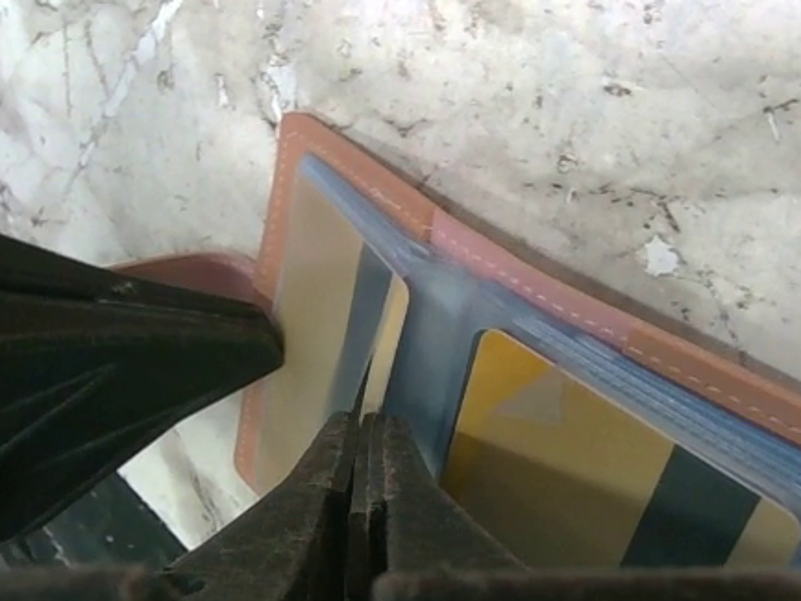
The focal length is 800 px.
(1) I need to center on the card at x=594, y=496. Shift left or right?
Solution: right
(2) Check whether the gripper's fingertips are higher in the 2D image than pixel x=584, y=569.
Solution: yes
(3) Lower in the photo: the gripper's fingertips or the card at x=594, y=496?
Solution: the card at x=594, y=496
